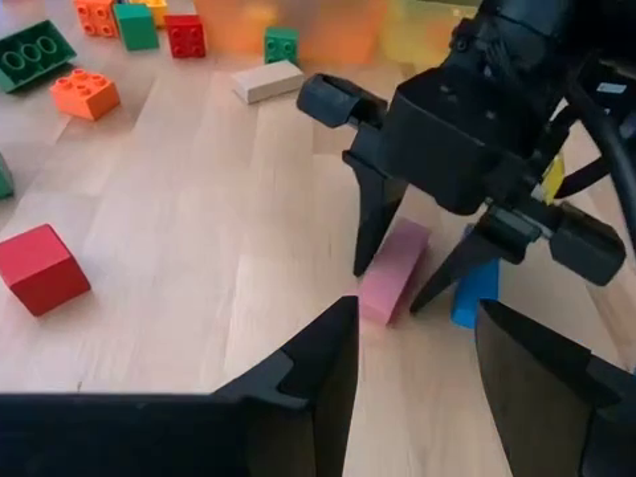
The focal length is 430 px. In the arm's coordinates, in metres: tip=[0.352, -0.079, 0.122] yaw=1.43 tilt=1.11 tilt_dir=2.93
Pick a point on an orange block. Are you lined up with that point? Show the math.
Orange block: pixel (85, 93)
Going straight down, the gripper lands at: (349, 468)
Error right in the image ≈ -0.212 m
Error up in the image ≈ 0.241 m
Image right, in the arm's axes = (cos(yaw), sin(yaw)) = (cos(1.43), sin(1.43)) = (0.140, 0.990)
Image up, in the arm's axes = (-sin(yaw), cos(yaw)) = (-0.990, 0.140)
Move = error right * image right + error up * image up = -0.212 * (0.140, 0.990) + 0.241 * (-0.990, 0.140) = (-0.268, -0.176) m
Goal = tip + move = (0.352, -0.079) + (-0.268, -0.176) = (0.084, -0.255) m
Distance to move = sqrt((-0.268)^2 + (-0.176)^2) = 0.321 m
Lined up (within 0.02 m)? 0.321 >= 0.02, so no
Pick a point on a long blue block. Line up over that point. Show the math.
Long blue block: pixel (478, 284)
Going straight down, the gripper lands at: (349, 468)
Error right in the image ≈ 0.075 m
Error up in the image ≈ 0.103 m
Image right, in the arm's axes = (cos(yaw), sin(yaw)) = (cos(1.43), sin(1.43)) = (0.140, 0.990)
Image up, in the arm's axes = (-sin(yaw), cos(yaw)) = (-0.990, 0.140)
Move = error right * image right + error up * image up = 0.075 * (0.140, 0.990) + 0.103 * (-0.990, 0.140) = (-0.091, 0.089) m
Goal = tip + move = (0.352, -0.079) + (-0.091, 0.089) = (0.261, 0.010) m
Distance to move = sqrt((-0.091)^2 + 0.089^2) = 0.127 m
Lined up before moving (within 0.02 m)? 0.127 >= 0.02, so no
